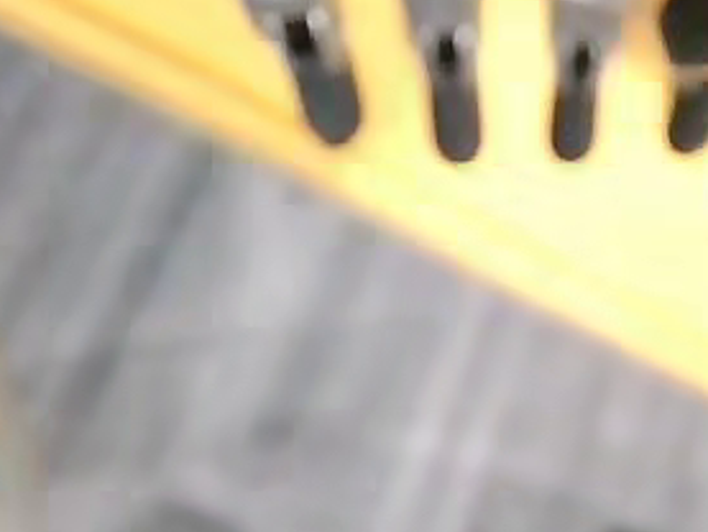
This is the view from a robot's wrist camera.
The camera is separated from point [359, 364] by 57.4 centimetres.
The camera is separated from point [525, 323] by 61.9 centimetres.
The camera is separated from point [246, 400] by 54.8 centimetres.
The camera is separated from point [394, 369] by 58.3 centimetres.
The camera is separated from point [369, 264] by 57.9 centimetres.
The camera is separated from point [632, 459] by 65.0 centimetres.
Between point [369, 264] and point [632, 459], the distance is 30.0 centimetres.
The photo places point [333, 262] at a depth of 57.0 centimetres.
